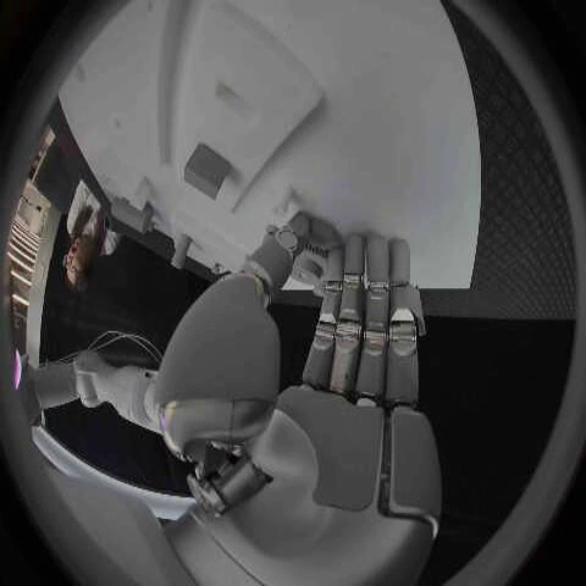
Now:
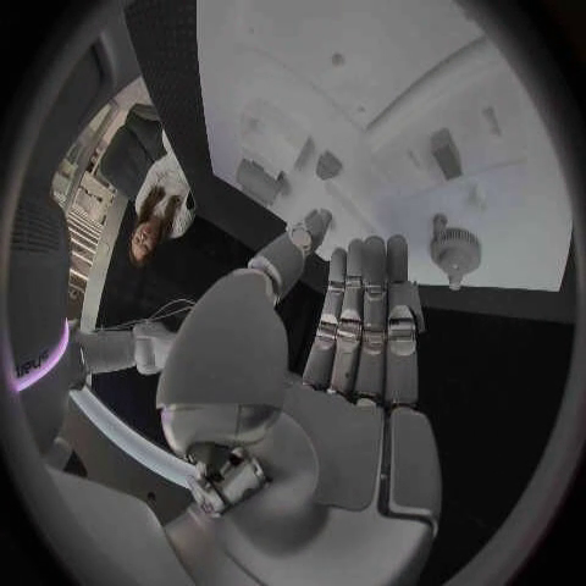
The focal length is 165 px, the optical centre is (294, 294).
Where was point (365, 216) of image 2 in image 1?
[219, 234]
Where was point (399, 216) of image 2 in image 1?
[242, 231]
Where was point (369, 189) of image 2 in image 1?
[205, 212]
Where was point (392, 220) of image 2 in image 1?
[239, 235]
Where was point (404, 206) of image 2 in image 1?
[239, 222]
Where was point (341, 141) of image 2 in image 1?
[164, 177]
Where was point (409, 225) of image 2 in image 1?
[254, 237]
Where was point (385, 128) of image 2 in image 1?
[179, 161]
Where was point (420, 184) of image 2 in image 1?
[228, 202]
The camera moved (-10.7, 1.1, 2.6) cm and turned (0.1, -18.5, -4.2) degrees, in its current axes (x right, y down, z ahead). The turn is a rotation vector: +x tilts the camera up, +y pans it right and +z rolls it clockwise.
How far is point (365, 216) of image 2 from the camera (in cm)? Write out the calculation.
Match in image 1: (219, 234)
Lens distortion: too large to triangulate
Estimated depth ≈ 17.5 cm
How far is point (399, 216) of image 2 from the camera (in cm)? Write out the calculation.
Match in image 1: (242, 231)
Lens distortion: too large to triangulate
Estimated depth ≈ 14.5 cm
